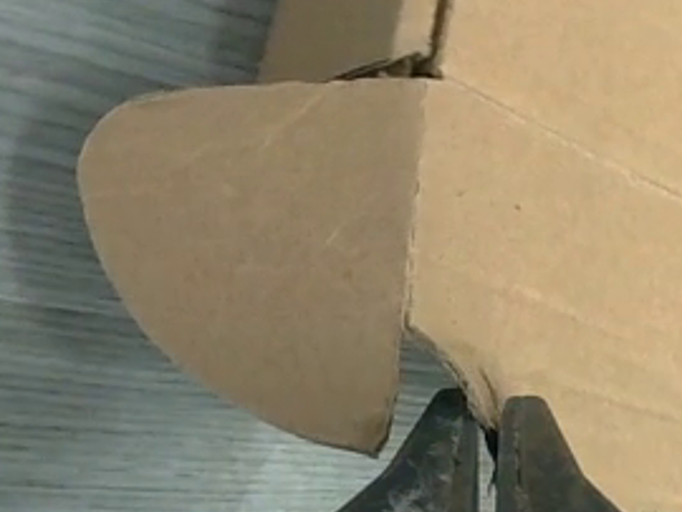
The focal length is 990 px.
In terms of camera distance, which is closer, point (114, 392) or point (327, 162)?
point (327, 162)

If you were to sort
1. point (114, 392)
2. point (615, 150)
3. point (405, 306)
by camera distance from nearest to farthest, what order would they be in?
point (405, 306), point (615, 150), point (114, 392)

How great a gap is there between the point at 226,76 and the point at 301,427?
8.5cm

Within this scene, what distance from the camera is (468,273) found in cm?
15.6

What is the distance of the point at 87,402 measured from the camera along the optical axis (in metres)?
0.191

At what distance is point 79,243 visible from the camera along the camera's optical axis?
0.191 m

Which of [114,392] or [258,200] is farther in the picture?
[114,392]

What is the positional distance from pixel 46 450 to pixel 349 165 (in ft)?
0.264

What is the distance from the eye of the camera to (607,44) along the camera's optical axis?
172mm

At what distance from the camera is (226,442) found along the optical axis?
0.203 metres

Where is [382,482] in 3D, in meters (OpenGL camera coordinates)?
(0.005, -0.024, -0.106)

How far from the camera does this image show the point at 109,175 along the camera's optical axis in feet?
0.540

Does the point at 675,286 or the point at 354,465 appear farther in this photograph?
the point at 354,465

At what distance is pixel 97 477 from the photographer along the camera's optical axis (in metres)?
0.191

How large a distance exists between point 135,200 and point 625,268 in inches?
3.28

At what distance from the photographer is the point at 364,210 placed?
0.496 ft

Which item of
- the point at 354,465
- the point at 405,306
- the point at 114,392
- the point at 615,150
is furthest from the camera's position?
the point at 354,465

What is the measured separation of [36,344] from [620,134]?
0.111m

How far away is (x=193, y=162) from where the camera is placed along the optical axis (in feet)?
0.526

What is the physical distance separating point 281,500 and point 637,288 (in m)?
0.087

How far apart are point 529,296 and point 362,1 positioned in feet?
0.189

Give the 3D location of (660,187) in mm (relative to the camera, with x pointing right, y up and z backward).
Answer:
(59, 13, -177)

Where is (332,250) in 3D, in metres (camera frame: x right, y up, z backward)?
(-0.001, 0.001, -0.151)
